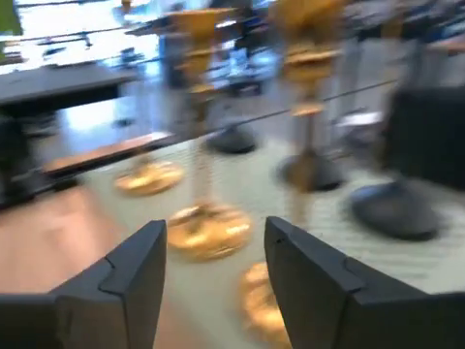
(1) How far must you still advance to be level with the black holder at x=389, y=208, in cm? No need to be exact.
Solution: 11 cm
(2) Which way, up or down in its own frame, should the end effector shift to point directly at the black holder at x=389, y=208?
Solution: down
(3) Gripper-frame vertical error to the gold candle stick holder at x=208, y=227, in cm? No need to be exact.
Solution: 6 cm down
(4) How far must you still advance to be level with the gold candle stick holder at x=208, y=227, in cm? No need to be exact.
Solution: 11 cm
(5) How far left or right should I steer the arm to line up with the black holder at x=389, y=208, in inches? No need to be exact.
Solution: 5 in right
